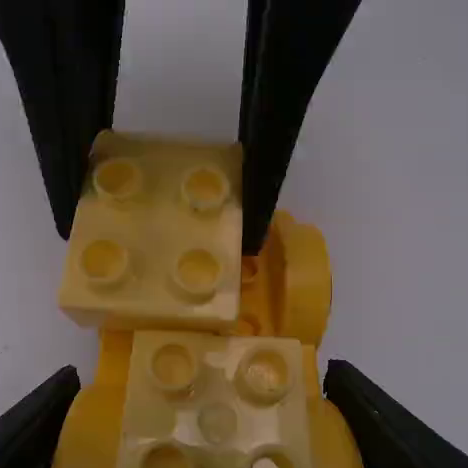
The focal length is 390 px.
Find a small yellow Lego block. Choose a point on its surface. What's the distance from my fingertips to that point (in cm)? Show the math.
Where the fingertips would meet: pixel (204, 385), depth ≈ 9.5 cm
Small yellow Lego block: pixel (215, 404), depth ≈ 6.6 cm
Forward = object depth - fingertip depth = 6.6 - 9.5 = -2.9 cm
Right of the fingertips ≈ 0.2 cm
Down from the fingertips ≈ -0.7 cm
Distance = √(forward² + right² + down²) = √((-2.9)² + 0.2² + (-0.7)²) = 3.0 cm
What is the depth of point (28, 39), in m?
0.06
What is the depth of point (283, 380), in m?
0.07
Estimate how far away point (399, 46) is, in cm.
22.0
